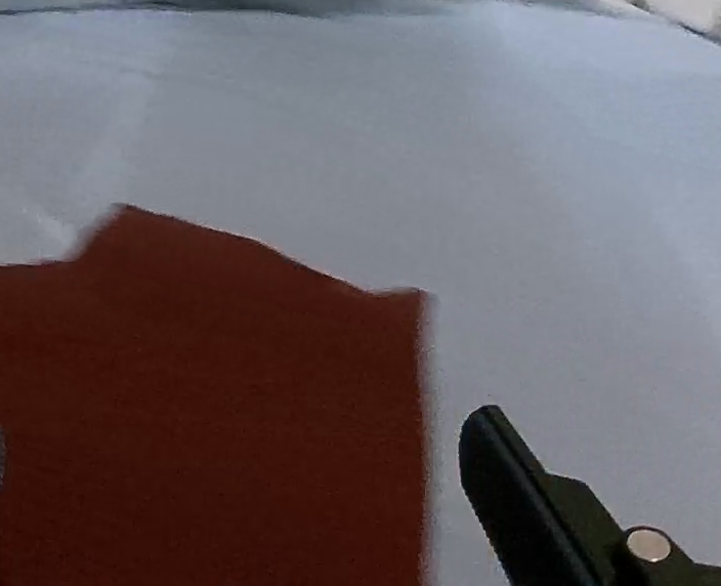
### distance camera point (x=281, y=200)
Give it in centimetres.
Estimated at 34.0 centimetres.

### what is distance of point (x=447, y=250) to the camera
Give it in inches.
Maybe 13.3 inches.

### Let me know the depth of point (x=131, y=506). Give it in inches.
Maybe 8.0 inches.

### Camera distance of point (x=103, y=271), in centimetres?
Close to 27.1 centimetres.

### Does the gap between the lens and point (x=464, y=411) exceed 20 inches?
no

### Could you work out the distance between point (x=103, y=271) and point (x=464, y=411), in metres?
Just about 0.174 metres.

